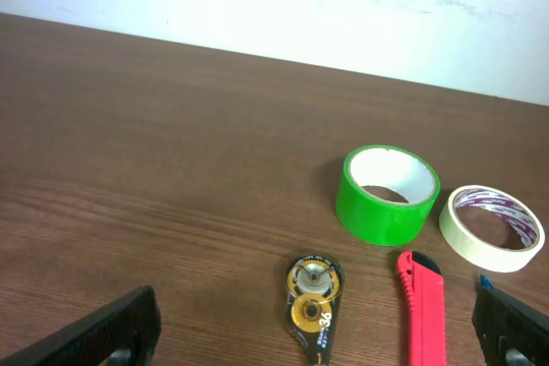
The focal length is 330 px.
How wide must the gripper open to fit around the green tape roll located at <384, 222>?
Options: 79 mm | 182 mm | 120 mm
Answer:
79 mm
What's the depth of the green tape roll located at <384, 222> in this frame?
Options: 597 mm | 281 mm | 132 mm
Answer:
281 mm
